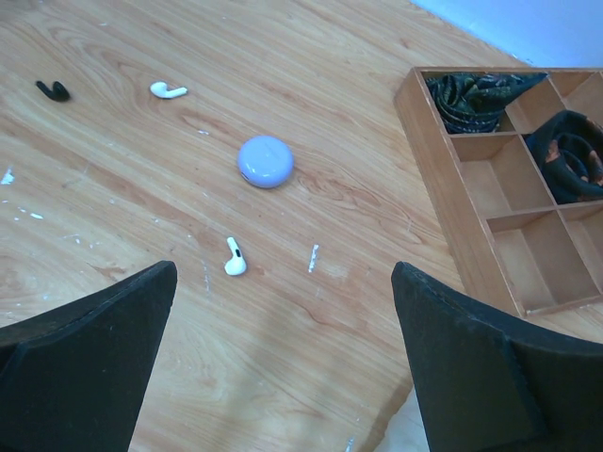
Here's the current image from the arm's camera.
### Would a rightward swipe starting at the black earbud at (59,93), as seen by the camera, head toward the white earbud at (236,267)?
Yes

### If the black earbud at (59,93) were pushed toward the right edge of the photo, would it get horizontally farther from the white earbud at (236,267)?
No

